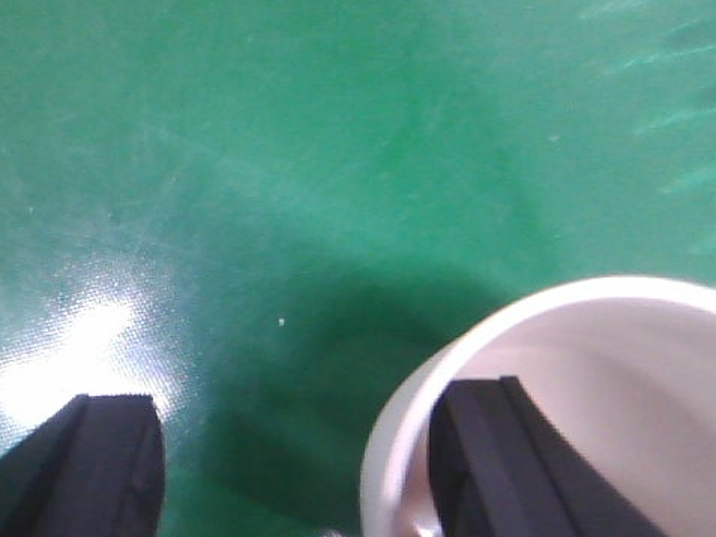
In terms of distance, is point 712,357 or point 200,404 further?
point 200,404

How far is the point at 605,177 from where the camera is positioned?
23.2 centimetres

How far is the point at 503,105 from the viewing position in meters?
0.23

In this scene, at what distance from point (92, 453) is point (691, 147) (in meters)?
0.21

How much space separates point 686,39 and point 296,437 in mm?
172

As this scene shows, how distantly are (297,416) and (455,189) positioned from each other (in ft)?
0.27

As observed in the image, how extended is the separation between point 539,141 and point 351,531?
0.416ft

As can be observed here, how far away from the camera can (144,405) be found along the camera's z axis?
4.03 inches

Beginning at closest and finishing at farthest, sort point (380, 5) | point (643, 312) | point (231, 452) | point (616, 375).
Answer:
point (643, 312)
point (616, 375)
point (231, 452)
point (380, 5)

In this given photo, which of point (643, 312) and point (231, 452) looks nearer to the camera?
point (643, 312)

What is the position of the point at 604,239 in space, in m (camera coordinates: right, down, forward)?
(0.073, -0.009, 0.229)

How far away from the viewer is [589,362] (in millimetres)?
157

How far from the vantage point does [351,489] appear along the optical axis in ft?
0.69

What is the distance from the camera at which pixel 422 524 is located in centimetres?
17.4

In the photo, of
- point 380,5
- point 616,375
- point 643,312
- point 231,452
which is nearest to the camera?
point 643,312

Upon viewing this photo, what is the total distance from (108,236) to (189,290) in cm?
2.9

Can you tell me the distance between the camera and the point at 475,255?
224 millimetres

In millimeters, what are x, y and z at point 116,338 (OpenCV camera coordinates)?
(-69, 20, 207)

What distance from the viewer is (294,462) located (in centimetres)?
20.8

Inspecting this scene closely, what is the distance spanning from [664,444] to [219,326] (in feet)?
0.38

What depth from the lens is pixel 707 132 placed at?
23.8cm

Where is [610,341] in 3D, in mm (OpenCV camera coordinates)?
(48, 14, 147)

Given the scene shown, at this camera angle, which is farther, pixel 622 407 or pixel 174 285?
pixel 174 285
